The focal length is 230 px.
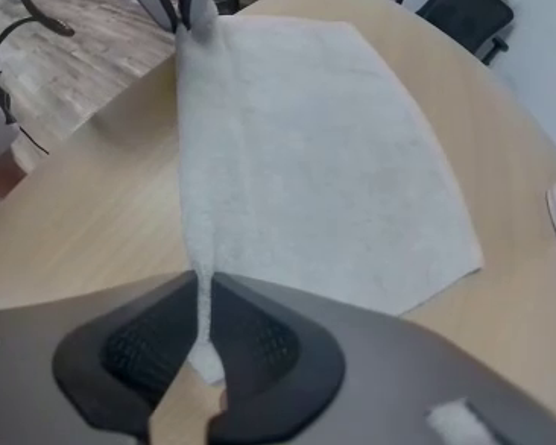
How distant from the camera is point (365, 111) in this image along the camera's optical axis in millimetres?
188

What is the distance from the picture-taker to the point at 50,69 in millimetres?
762

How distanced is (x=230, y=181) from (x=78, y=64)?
1.646m

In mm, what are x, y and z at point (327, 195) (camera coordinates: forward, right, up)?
(153, 32, 17)

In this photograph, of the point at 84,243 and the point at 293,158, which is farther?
the point at 293,158

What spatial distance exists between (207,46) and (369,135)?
6.22 inches

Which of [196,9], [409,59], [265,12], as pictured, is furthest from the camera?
[409,59]

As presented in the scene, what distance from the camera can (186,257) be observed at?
124mm

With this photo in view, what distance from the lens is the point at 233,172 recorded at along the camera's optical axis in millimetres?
141

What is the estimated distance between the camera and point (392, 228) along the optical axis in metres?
0.163

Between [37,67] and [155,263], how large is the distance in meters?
1.885

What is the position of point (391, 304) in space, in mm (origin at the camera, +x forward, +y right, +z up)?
(148, 71, -52)

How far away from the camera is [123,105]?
4.91 inches

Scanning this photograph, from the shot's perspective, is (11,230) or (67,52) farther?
(67,52)

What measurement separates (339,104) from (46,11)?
2.852m

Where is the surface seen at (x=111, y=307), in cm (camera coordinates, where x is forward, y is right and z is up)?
(6.5, -5.3, -3.2)

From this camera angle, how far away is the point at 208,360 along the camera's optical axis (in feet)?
0.411

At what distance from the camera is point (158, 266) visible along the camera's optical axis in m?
0.112

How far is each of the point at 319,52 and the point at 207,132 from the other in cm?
15.6

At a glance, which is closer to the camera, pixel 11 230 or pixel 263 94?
pixel 11 230

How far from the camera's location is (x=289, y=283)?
0.146m

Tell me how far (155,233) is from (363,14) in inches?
15.93

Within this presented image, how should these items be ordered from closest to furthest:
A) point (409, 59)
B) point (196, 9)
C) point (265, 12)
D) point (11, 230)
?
point (11, 230), point (196, 9), point (265, 12), point (409, 59)
